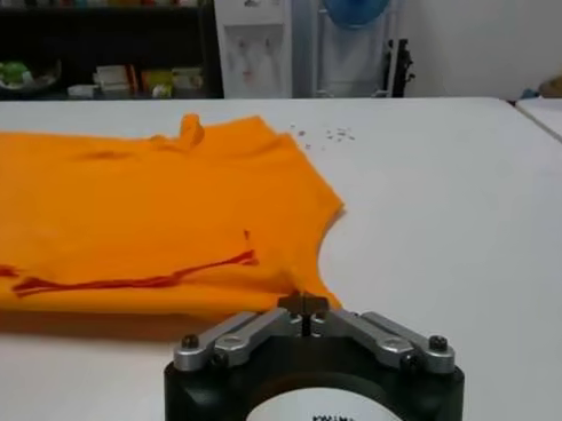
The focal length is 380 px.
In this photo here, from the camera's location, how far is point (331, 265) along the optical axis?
11.89 inches

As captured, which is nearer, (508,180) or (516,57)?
(508,180)

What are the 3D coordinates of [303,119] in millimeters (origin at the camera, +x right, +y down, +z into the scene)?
(35, -137, 568)

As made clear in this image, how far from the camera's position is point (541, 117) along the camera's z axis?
0.539 meters

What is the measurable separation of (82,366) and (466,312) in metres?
0.255

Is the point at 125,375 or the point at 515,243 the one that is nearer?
the point at 125,375

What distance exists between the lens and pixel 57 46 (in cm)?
189.0

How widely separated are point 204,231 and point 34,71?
2.030 meters

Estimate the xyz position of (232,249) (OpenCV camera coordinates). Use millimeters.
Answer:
(-40, 33, 309)

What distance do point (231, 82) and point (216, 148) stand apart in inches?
48.46

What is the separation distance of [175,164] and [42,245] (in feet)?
0.557

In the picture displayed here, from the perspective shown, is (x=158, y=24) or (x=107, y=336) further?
(x=158, y=24)

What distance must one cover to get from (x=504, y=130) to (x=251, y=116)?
36.4 centimetres

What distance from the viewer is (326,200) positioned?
367 mm

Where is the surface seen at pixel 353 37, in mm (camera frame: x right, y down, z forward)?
(352, -847, 1827)

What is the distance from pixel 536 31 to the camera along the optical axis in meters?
1.770

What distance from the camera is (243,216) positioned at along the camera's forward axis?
13.88 inches

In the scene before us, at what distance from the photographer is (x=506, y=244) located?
1.039 feet

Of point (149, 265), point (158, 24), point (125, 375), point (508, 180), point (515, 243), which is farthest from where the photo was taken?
point (158, 24)

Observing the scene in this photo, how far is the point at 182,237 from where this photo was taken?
0.331m

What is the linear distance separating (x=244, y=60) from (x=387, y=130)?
47.01 inches

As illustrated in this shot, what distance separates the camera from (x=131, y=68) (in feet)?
6.073

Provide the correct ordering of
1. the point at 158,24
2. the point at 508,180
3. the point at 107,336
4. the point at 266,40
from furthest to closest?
1. the point at 158,24
2. the point at 266,40
3. the point at 508,180
4. the point at 107,336
